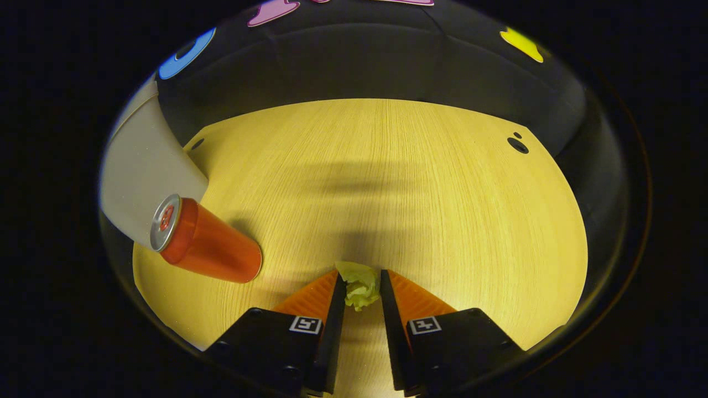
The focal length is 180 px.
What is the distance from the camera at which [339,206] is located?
0.602 feet

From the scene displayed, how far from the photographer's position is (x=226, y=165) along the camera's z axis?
0.25m

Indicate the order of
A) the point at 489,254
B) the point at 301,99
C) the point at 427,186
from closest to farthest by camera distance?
the point at 489,254 → the point at 427,186 → the point at 301,99

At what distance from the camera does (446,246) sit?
14.8cm

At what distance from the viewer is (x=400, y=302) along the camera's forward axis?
0.304 feet

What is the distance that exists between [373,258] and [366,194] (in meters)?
0.08

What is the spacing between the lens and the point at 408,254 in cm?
14.9

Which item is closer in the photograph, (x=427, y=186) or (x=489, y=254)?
(x=489, y=254)

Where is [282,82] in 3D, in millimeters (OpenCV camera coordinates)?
(-169, -323, 291)

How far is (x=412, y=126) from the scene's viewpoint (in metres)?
0.26

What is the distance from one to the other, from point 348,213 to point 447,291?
130 millimetres

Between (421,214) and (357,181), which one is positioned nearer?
(421,214)

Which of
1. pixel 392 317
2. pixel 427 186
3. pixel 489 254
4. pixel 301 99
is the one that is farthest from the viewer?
pixel 301 99

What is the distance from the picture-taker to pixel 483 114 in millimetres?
297

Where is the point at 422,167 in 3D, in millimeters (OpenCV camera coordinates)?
(84, -52, 206)

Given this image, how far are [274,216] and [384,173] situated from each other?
13.8cm

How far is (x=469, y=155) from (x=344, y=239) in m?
0.22

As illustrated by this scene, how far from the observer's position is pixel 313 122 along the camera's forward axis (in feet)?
0.95

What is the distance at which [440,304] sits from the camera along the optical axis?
0.275 feet

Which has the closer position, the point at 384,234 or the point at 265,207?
the point at 384,234

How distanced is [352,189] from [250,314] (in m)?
0.17

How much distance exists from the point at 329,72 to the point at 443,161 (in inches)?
12.28

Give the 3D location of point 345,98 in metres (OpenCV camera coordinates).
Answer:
(-0.024, -0.283, 0.350)
